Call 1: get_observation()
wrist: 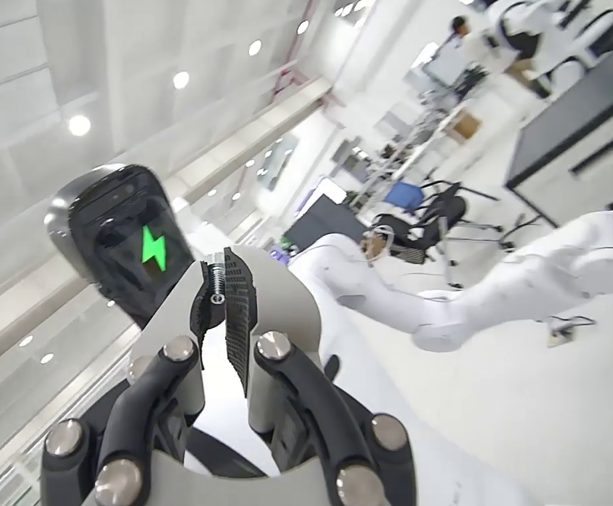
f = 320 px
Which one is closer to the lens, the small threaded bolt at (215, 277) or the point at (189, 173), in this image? The small threaded bolt at (215, 277).
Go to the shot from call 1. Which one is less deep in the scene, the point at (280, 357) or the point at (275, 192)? The point at (280, 357).
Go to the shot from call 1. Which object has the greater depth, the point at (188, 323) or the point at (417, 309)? The point at (417, 309).
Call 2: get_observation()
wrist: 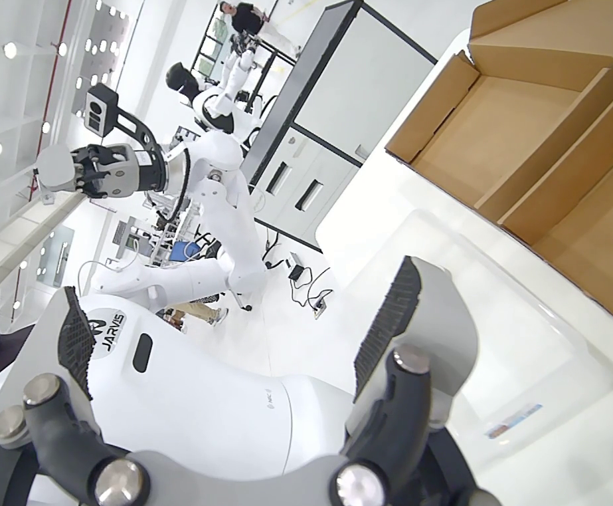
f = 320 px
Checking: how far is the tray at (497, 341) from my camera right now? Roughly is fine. Roughly 17 inches.
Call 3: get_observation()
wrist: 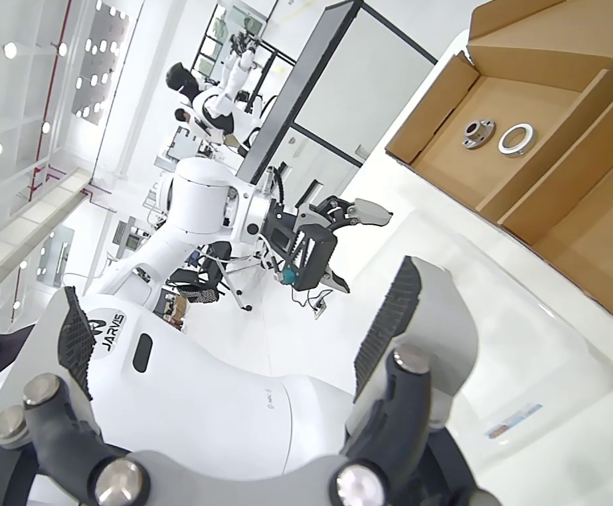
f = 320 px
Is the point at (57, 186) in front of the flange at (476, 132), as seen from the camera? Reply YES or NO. NO.
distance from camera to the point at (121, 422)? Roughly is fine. Roughly 13 inches.
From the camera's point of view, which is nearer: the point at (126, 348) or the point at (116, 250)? The point at (126, 348).
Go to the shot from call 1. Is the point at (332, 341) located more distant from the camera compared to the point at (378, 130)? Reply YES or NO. NO.
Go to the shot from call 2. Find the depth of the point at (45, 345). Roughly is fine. Roughly 3 inches.
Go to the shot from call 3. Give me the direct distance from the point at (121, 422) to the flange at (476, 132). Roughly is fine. Roughly 27 inches.
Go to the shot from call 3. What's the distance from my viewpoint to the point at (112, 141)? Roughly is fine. Roughly 188 inches.
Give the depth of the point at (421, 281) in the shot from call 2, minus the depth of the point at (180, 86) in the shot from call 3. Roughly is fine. -71 inches.
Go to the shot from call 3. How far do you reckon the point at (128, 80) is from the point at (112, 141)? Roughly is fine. Roughly 38 inches.
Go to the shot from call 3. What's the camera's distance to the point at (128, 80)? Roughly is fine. Roughly 176 inches.
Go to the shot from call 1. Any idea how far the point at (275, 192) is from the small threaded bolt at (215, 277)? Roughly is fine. Roughly 254 inches.
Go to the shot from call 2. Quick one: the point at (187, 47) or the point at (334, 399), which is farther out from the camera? The point at (187, 47).
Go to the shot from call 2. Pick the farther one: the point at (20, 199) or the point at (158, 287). The point at (20, 199).
